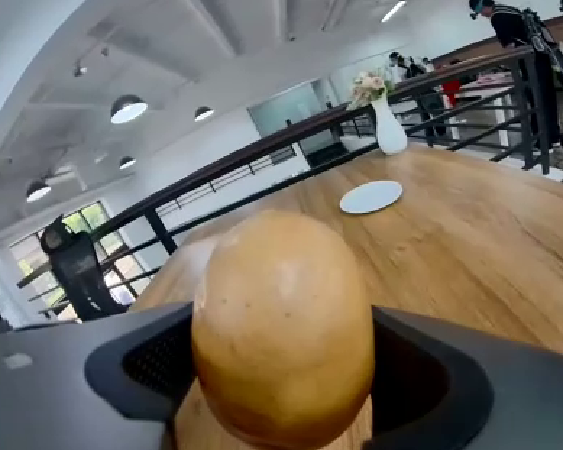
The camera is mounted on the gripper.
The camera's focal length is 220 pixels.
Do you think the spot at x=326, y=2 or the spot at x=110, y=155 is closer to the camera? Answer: spot at x=326, y=2
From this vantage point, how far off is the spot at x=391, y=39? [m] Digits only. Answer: 4.50
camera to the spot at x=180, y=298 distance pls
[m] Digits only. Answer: 0.48
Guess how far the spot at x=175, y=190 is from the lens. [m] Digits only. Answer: 1.04
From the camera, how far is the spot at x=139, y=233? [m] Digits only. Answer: 6.53
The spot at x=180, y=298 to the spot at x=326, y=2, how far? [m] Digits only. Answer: 6.36
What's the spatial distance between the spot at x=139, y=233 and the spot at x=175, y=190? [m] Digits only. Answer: 6.90
